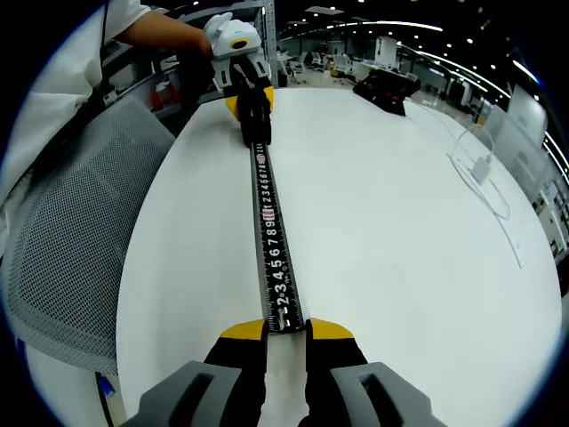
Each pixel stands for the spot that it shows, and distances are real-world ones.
The vector from point (300, 98) to point (207, 315) has a length of 503 mm.
The estimated depth of point (331, 86) from the camera is 2688 mm.
Straight-line distance, point (428, 137) to point (194, 230): 466 mm.
Comparing point (243, 77) with point (428, 137), the object at greater depth is point (428, 137).
Along the camera's viewing axis, point (282, 255) is 150 mm out.
The estimated depth of point (194, 230) from the camera is 173 mm.
